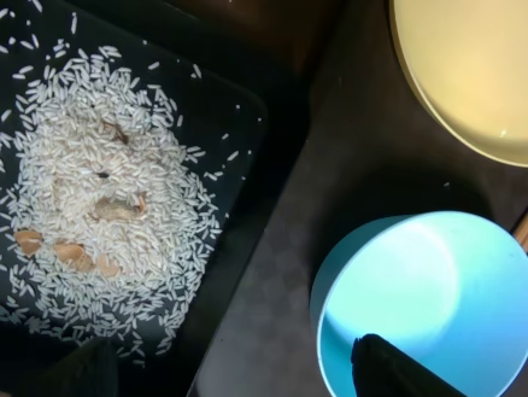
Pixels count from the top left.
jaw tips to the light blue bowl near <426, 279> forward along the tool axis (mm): 127
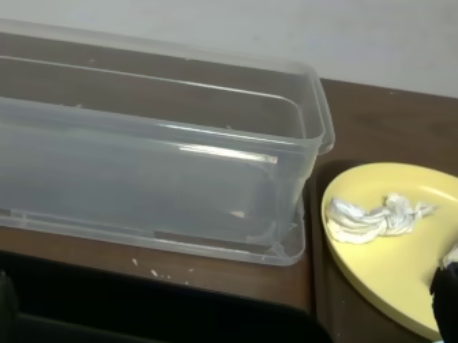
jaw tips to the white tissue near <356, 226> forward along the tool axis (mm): 200
